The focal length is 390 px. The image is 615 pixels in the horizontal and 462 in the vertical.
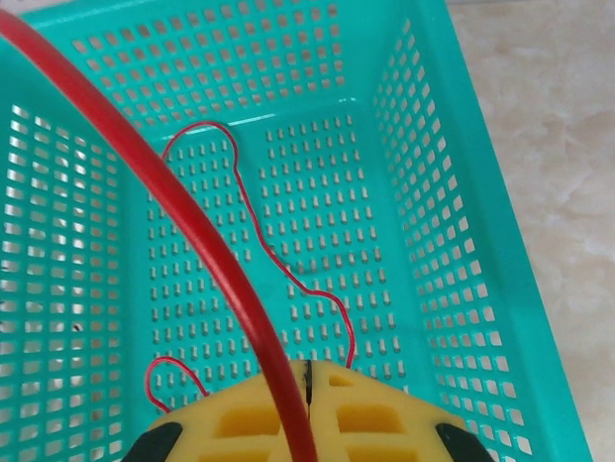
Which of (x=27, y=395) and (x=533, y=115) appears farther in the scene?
(x=533, y=115)

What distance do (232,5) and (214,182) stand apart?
120 mm

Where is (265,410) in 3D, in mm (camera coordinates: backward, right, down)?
(-71, -8, 33)

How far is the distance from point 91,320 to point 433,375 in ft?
0.71

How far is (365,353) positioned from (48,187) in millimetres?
224

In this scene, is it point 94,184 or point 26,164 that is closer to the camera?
point 26,164

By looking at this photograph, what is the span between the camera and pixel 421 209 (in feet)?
0.75

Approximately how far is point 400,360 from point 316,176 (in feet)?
0.46

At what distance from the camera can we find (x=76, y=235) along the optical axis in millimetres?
249

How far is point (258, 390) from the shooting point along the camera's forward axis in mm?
75

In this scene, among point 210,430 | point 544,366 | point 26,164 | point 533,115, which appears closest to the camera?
point 210,430

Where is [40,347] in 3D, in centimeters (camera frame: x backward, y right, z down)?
(-20.9, -14.5, 6.3)

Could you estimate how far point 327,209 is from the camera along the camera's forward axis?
0.28 m

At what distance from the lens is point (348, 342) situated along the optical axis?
254 mm

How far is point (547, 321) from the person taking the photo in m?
0.15

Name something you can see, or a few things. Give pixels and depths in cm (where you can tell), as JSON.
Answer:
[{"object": "red cable", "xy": [190, 203]}, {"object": "teal basket", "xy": [466, 240], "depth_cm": 18.9}]

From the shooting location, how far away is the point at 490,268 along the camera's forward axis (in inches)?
6.46

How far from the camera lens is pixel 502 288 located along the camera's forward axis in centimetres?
15.8
